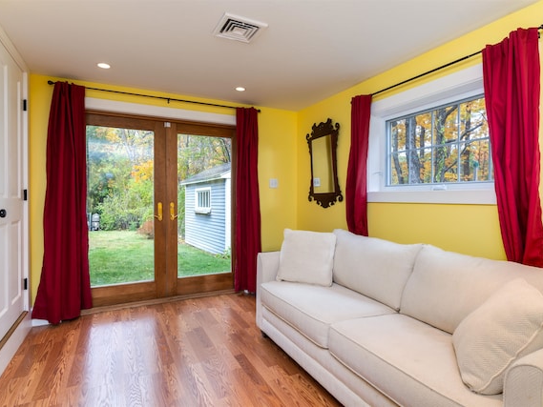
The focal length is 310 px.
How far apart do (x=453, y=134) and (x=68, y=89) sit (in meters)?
3.46

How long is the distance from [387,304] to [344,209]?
1.43 m

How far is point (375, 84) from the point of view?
2.96 metres

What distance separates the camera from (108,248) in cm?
341

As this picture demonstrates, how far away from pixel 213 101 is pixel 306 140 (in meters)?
1.26

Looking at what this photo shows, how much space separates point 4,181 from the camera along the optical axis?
2371mm

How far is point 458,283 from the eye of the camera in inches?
67.5

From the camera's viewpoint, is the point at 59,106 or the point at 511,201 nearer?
the point at 511,201

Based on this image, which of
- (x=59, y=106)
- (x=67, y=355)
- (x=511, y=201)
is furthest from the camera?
(x=59, y=106)

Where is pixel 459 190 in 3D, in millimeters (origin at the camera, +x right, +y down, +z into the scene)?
(1385, -98, 2283)

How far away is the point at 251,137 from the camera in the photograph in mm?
3841

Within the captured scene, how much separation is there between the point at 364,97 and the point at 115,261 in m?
3.08

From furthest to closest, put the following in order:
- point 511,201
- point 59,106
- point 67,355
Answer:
point 59,106 > point 67,355 > point 511,201

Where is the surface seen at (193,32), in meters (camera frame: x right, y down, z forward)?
(-0.55, -1.21, 2.23)

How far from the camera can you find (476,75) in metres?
2.12

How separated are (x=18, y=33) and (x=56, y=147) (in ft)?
3.32

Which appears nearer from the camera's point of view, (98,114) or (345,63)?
(345,63)

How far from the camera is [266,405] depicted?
1.81m

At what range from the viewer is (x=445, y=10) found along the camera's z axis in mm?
1940

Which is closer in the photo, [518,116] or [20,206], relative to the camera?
[518,116]

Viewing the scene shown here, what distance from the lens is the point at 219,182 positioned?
13.1ft

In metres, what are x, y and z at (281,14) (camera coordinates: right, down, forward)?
(0.07, -1.21, 2.00)

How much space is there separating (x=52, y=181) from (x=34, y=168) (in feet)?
0.79
